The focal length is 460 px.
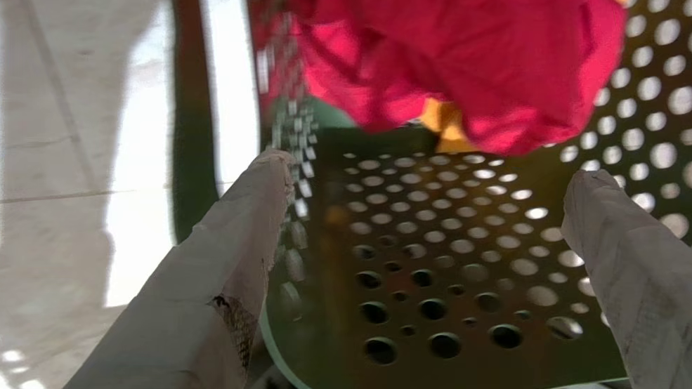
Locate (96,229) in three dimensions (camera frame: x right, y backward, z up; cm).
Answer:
(-28.9, -55.8, -4.1)

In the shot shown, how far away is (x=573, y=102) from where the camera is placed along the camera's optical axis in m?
0.257

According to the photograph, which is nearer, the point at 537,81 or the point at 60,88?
the point at 537,81

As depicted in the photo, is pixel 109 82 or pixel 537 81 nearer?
pixel 537 81

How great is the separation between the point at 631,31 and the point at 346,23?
0.670ft

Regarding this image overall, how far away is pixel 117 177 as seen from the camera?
0.544m

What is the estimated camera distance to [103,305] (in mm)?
586

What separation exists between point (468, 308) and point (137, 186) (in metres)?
0.423

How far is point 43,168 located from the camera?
1.733ft

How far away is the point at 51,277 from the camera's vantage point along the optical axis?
22.27 inches

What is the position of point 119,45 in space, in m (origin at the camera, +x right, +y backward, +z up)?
(-0.238, -0.504, 0.158)

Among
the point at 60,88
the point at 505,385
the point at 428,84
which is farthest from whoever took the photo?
the point at 60,88

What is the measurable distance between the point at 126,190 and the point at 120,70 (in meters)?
0.135

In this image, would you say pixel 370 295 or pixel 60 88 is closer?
pixel 370 295

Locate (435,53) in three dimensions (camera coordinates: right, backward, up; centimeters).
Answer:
(5.4, -27.1, 8.5)

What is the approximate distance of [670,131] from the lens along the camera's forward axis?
282 mm

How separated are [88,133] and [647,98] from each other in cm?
54.0

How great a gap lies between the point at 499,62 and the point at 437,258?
0.143 m

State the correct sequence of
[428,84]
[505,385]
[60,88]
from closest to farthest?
[505,385] < [428,84] < [60,88]

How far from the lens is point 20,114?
1.669 feet

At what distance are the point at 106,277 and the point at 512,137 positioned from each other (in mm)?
509

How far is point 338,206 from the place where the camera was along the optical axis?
371 mm

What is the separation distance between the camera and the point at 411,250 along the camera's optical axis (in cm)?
33.7
